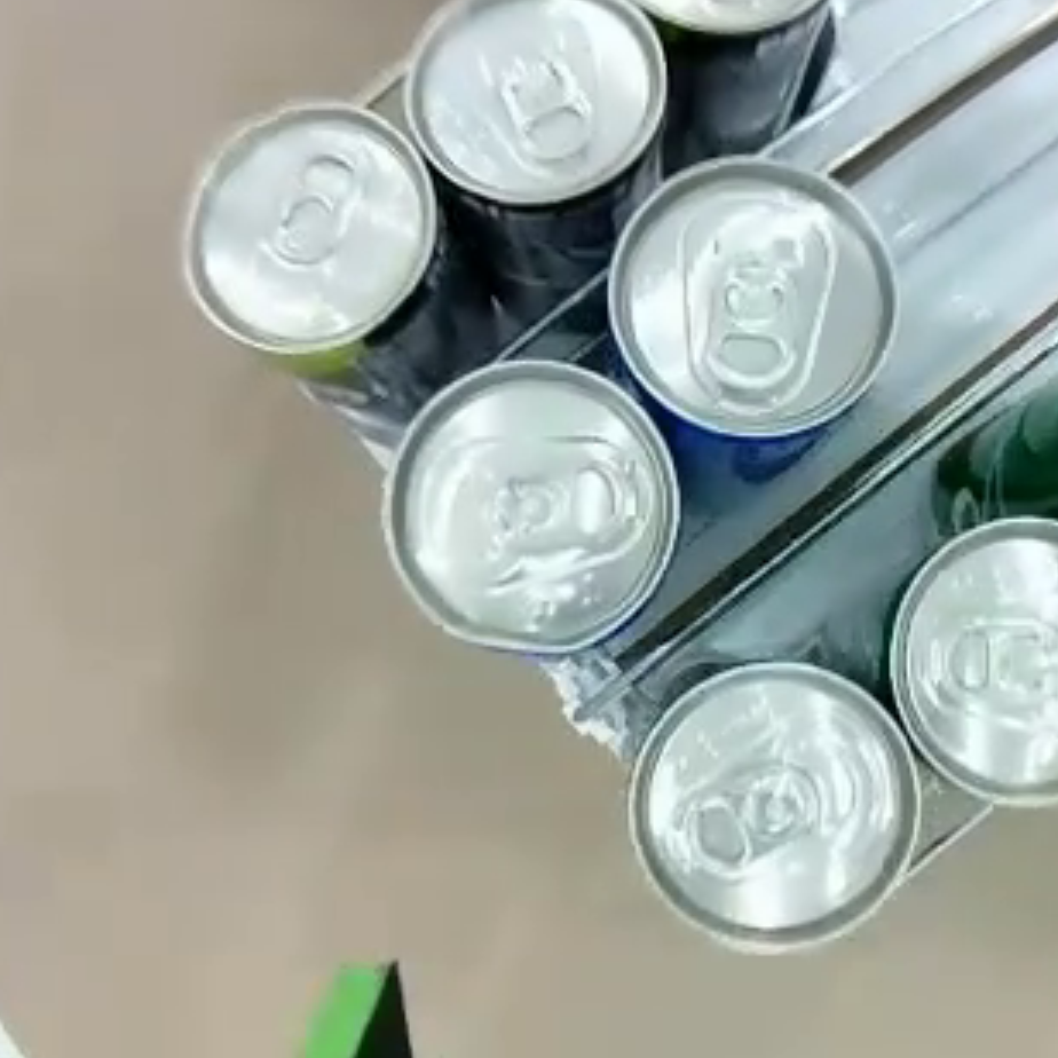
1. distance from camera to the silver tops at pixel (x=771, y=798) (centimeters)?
21.6 centimeters
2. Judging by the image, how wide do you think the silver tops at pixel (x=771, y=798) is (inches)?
2.0 inches
